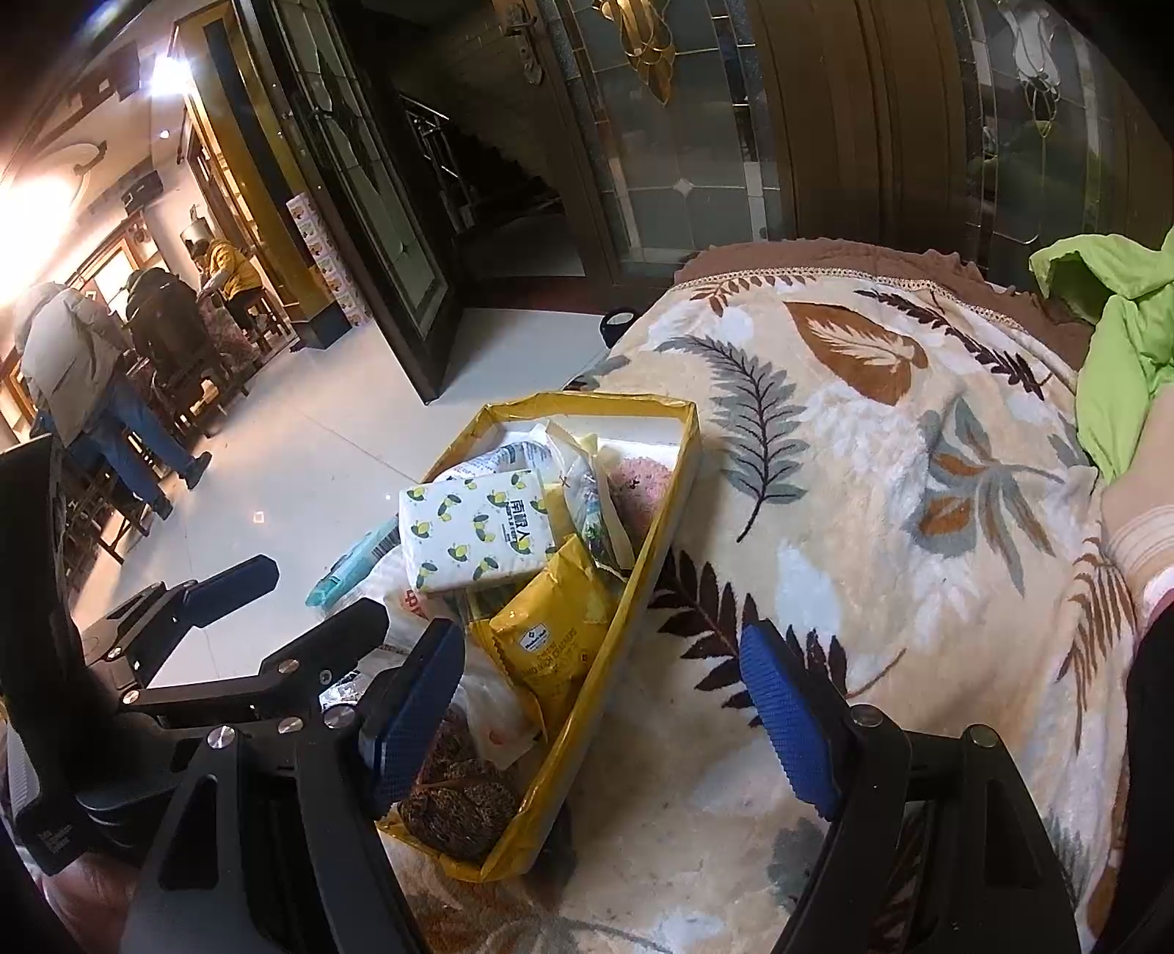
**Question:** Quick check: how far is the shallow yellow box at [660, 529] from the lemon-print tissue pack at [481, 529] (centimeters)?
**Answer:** That's roughly 9.2 cm.

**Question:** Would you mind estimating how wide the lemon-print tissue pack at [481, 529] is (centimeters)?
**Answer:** I'd say 7.3 cm.

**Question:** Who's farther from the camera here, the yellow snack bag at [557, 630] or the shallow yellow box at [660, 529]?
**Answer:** The shallow yellow box.

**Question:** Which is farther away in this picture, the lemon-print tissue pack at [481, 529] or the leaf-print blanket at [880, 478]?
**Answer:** Farther: the leaf-print blanket

